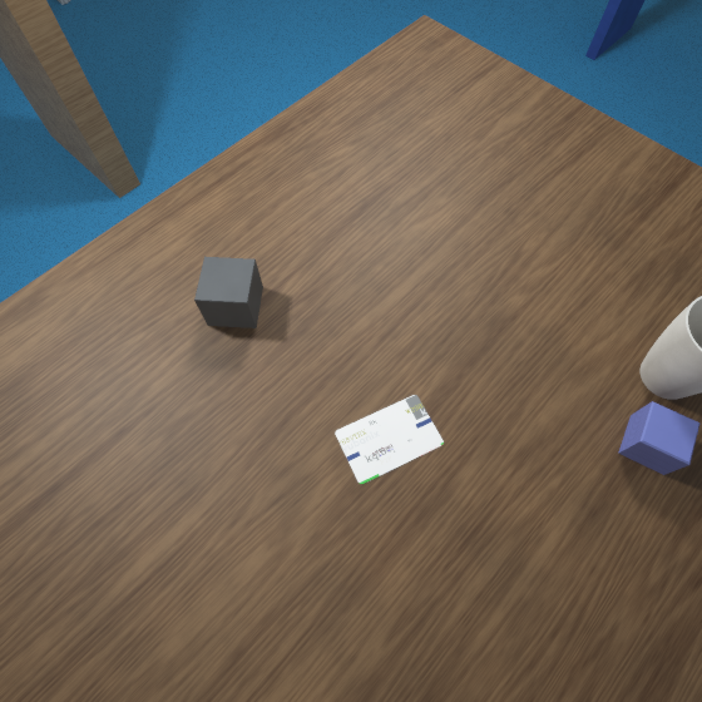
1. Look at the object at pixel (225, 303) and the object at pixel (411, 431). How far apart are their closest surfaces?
13.5 cm
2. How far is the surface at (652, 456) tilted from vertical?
0°
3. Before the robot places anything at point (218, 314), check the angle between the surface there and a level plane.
90°
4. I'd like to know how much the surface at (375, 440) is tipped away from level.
0°
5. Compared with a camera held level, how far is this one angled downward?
64°
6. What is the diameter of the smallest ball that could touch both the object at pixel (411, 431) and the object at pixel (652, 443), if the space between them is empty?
15.6 cm
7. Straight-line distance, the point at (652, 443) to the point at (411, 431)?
19.9 cm
